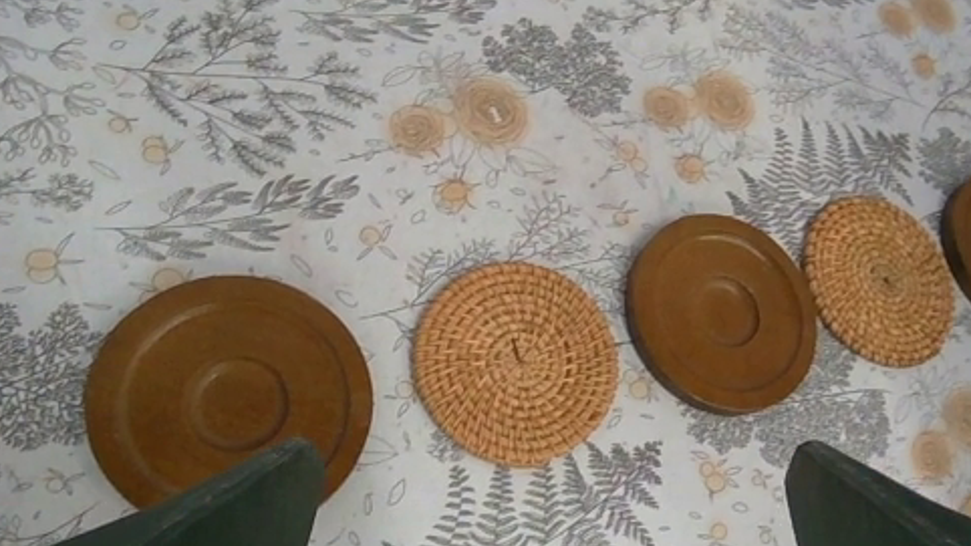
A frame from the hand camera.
the tan woven coaster at (514, 349) along-axis offset from the gripper tips:
0.159 metres.
lateral correction for the tan woven coaster at (514, 349):
Left.
